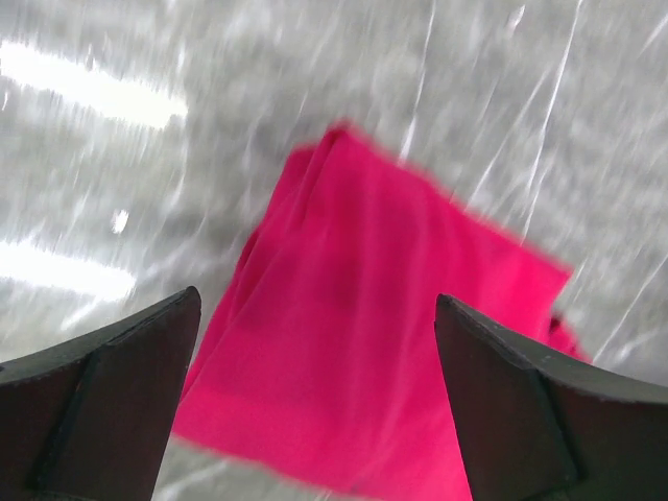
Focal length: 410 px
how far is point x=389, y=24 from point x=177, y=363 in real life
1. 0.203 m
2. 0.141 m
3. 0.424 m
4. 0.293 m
1
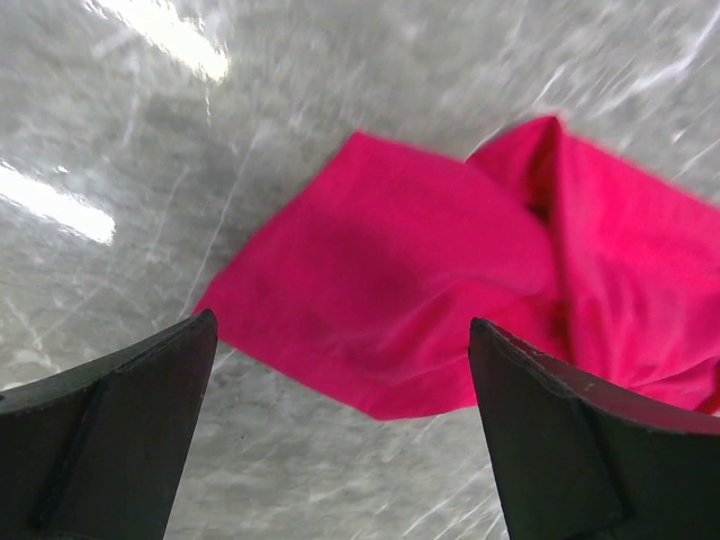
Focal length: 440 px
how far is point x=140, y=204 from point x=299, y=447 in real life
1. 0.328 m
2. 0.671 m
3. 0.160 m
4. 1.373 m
3
